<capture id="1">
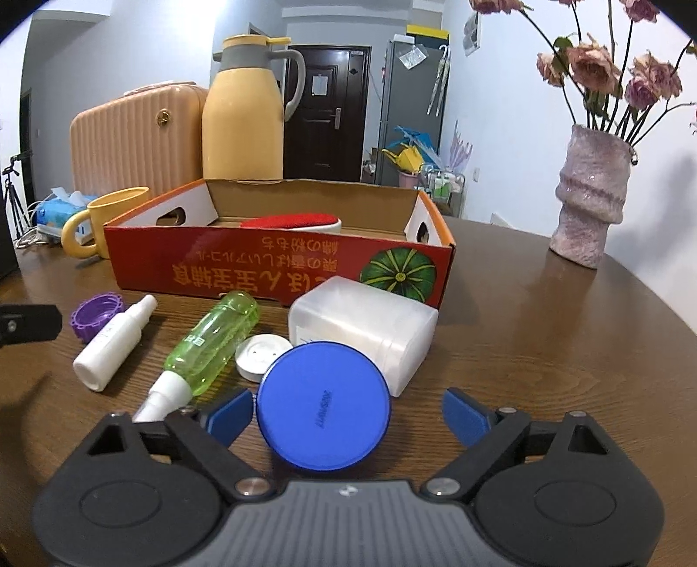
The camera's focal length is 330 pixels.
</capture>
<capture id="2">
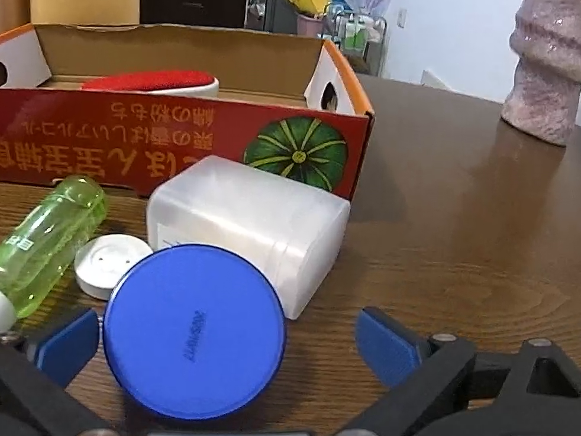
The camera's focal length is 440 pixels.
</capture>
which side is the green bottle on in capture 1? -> left
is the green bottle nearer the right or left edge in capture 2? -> left
